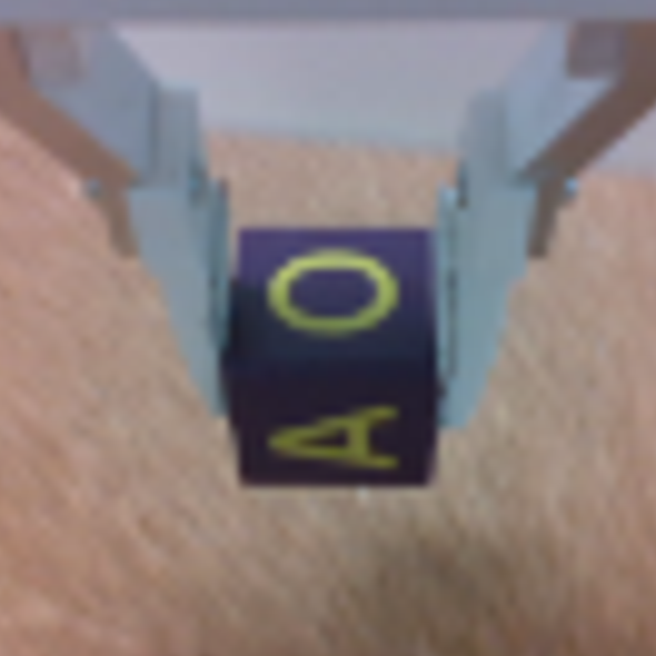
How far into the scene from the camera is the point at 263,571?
0.836ft

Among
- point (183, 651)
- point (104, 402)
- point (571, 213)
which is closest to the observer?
point (183, 651)

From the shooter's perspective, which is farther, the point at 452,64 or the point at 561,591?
the point at 452,64

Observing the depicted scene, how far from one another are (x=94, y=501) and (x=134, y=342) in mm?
53

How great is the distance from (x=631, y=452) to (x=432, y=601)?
7.1 centimetres

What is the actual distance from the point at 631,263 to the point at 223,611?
0.17 meters

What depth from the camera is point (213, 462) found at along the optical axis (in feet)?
0.90

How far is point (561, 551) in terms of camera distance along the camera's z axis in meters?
0.26

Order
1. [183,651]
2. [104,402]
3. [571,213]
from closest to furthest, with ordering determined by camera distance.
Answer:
1. [183,651]
2. [104,402]
3. [571,213]

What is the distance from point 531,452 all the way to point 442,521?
33 mm

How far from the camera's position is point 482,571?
0.26 m

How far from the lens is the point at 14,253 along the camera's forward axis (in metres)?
0.33

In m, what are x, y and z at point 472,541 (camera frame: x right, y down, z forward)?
(0.036, 0.054, 0.261)

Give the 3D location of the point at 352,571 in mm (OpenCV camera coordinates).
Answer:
(6, 60, 255)

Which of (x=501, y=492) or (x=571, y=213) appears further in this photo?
(x=571, y=213)

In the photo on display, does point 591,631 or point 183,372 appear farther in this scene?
point 183,372

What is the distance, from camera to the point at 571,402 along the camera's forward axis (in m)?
0.29

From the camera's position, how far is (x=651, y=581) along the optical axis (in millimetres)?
254

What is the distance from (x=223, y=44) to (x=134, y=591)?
0.629 ft

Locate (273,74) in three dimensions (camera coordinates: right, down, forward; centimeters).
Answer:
(-1.9, -8.7, 36.1)

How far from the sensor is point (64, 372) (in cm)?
29.5

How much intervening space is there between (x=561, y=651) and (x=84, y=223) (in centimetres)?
19.6

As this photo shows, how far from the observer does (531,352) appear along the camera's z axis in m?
0.30
